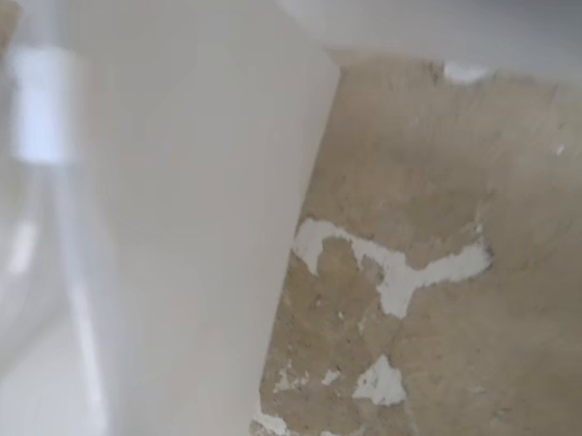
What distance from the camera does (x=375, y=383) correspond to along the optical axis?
164 mm

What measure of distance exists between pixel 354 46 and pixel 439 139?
1.78 inches

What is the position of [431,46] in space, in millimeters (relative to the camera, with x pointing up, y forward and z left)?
(49, 184, -42)

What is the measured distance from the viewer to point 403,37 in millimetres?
189

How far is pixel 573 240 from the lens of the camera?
0.153m

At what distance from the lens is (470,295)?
160 mm

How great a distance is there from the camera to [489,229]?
0.533 feet

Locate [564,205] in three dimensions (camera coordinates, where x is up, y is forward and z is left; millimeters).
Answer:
(2, 156, -71)

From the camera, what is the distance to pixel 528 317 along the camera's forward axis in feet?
0.500

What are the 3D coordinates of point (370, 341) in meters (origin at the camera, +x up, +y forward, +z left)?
(-0.036, 0.168, -0.023)

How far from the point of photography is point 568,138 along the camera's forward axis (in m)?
0.161

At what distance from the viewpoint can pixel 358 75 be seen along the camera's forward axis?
0.193m

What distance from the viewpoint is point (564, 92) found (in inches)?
6.46

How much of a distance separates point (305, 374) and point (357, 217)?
0.050 m

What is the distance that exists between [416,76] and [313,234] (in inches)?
2.21
